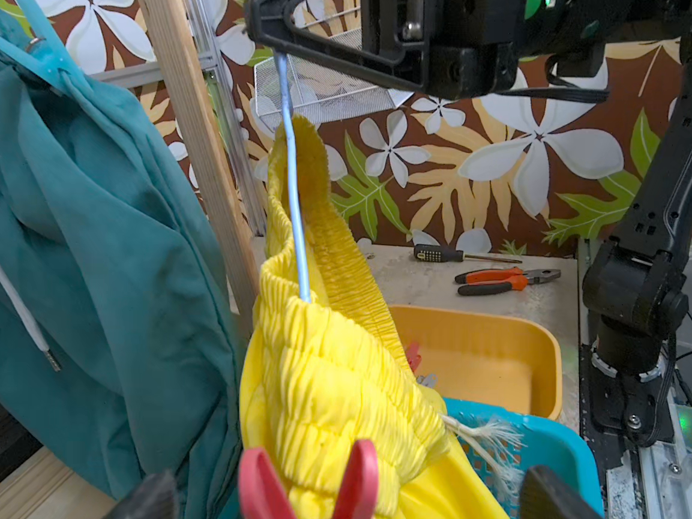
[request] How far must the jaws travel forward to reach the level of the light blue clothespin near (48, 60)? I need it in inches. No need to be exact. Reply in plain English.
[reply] About 6 in along the axis.
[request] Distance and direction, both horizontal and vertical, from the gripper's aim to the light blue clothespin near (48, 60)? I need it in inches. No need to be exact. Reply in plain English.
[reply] The move is 6 in left and 3 in up.
